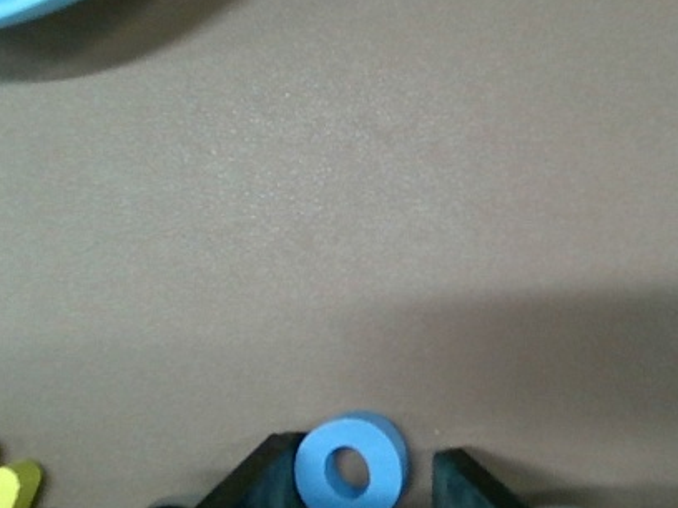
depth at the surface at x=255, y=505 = 0.131m
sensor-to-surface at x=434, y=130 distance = 0.151m
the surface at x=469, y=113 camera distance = 0.148m
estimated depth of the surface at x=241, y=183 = 0.163m
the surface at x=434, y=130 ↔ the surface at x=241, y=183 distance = 0.050m
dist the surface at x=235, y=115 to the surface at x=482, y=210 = 0.066m
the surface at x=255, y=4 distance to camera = 0.163m
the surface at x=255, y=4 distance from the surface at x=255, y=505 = 0.117m
